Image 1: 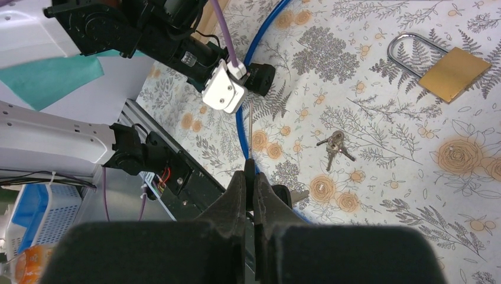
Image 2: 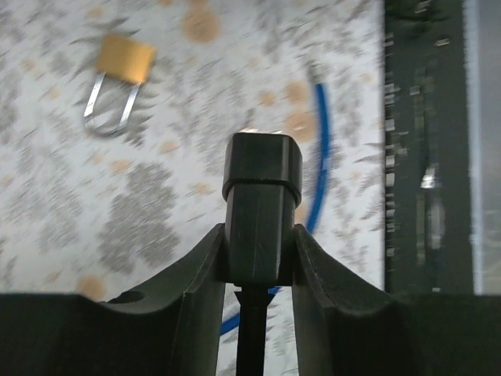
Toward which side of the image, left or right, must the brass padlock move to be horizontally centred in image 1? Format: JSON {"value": "left"}
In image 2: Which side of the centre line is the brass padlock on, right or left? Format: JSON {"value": "left"}
